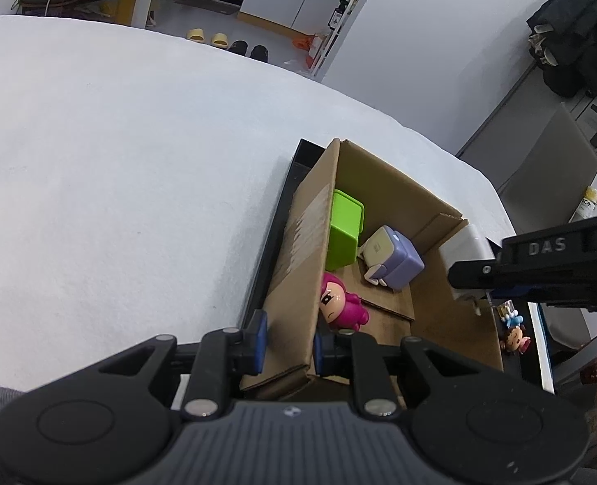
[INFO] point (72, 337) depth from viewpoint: 0.154 m
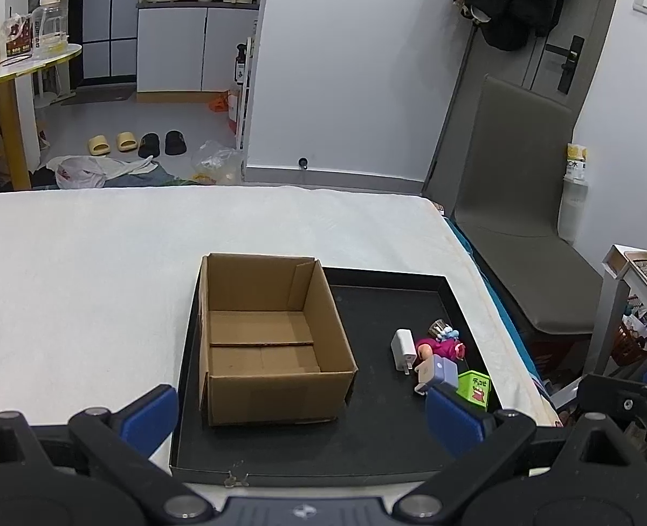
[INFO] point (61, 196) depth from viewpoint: 0.712 m
